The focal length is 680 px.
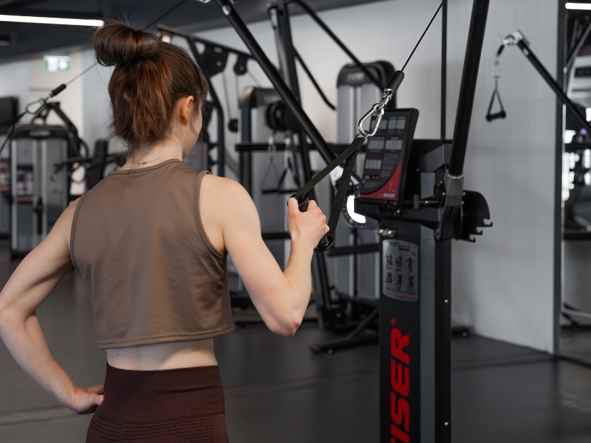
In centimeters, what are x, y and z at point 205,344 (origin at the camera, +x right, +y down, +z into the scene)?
(-15, 21, 116)

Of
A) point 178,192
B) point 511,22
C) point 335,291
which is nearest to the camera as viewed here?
point 178,192

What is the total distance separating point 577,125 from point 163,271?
3.52 meters

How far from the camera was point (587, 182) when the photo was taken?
3983 mm

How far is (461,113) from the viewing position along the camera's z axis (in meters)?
1.88

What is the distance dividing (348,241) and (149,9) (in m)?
2.60

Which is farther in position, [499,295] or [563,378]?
[499,295]

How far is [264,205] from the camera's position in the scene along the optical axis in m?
5.69

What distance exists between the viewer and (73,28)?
5.39 meters

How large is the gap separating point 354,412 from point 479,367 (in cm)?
106

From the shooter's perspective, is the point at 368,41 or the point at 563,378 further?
the point at 368,41

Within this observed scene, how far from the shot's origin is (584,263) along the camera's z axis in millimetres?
4022

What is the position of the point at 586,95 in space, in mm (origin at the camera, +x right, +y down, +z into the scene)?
(1703, -735, 3903)

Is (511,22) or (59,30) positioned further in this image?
(59,30)

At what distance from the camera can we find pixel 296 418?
3.10m

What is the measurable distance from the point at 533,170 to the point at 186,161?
2814 mm

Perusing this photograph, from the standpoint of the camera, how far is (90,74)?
7868mm

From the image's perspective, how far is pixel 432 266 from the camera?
2.16 meters

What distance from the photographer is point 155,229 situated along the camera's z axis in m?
1.07

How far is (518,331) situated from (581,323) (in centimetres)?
46

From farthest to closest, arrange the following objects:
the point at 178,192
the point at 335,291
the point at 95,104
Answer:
the point at 95,104 > the point at 335,291 > the point at 178,192

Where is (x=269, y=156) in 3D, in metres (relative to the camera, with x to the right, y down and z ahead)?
(-0.22, -0.57, 5.92)

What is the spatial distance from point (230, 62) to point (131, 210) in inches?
241
